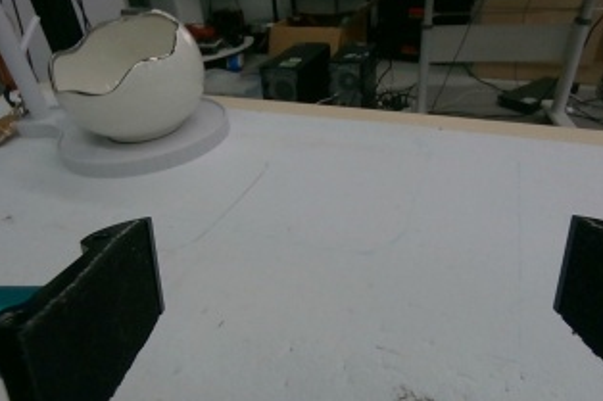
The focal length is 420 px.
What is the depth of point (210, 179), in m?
0.353
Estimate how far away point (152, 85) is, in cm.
34.7
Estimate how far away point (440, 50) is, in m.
1.634
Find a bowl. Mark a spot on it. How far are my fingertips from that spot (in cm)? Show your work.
Where the fingertips would meet: pixel (346, 240), depth ≈ 11.2 cm
Bowl: pixel (127, 77), depth ≈ 33.6 cm
Forward = object depth − fingertip depth = 33.6 − 11.2 = 22.4 cm
Right of the fingertips ≈ -15.9 cm
Down from the fingertips ≈ -11.9 cm
Total distance = √(forward² + right² + down²) = √(22.4² + (-15.9)² + (-11.9)²) = 29.9 cm
